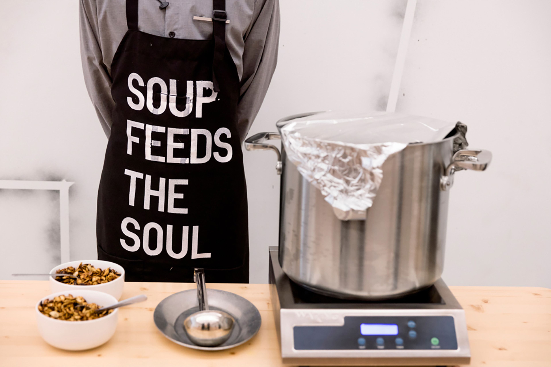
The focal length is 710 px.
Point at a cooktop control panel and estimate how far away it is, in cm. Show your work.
Location: (380, 333)
Endpoints: (294, 336), (455, 332)
Span in the image = sqrt((455 - 294)^2 + (336 - 332)^2) = 161 px
Physical span: about 28.8 cm
Distance = focal length * physical span / span in the image = 710 * 28.8 / 161 = 127.0 cm
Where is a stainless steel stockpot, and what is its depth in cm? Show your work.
Location: (382, 230)
Endpoints: (280, 252), (486, 166)
Span in the image = sqrt((486 - 280)^2 + (252 - 166)^2) = 223 px
Physical span: about 40.2 cm
Distance = focal length * physical span / span in the image = 710 * 40.2 / 223 = 128.0 cm
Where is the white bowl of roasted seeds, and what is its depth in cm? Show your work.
Location: (76, 319)
Endpoints: (37, 319), (117, 317)
Span in the image = sqrt((117 - 37)^2 + (319 - 317)^2) = 80 px
Physical span: about 14.5 cm
Distance = focal length * physical span / span in the image = 710 * 14.5 / 80 = 128.7 cm
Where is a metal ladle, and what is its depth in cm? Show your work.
Location: (207, 319)
Endpoints: (195, 269), (213, 346)
Span in the image = sqrt((213 - 195)^2 + (346 - 269)^2) = 79 px
Physical span: about 14.5 cm
Distance = focal length * physical span / span in the image = 710 * 14.5 / 79 = 130.3 cm
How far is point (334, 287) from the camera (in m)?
1.293
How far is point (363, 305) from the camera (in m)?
1.301
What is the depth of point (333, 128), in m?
1.350
